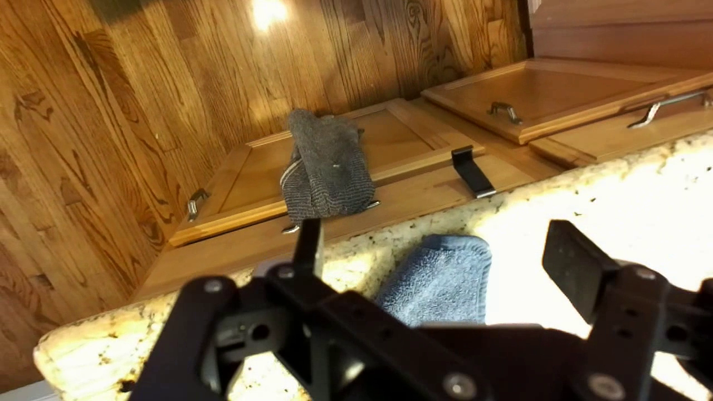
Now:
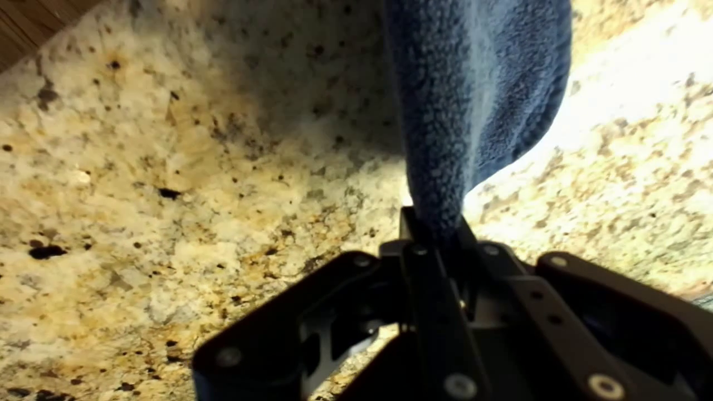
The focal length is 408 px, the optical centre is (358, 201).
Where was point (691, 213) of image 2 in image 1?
out of view
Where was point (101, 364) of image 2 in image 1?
out of view
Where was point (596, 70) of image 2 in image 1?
hidden
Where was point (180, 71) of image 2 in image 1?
hidden
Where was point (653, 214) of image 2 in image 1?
out of view
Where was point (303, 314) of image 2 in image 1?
on the gripper
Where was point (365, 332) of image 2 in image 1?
on the gripper
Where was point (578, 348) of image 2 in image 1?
on the gripper
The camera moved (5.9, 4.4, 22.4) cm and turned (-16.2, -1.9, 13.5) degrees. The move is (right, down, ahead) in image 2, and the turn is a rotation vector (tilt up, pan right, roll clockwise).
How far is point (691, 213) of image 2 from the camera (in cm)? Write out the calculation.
In image 1: out of view, so can't triangulate
Depth by eye: about 32.6 cm
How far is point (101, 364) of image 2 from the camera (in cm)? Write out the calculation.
In image 1: out of view, so can't triangulate
Depth by eye: about 28.7 cm
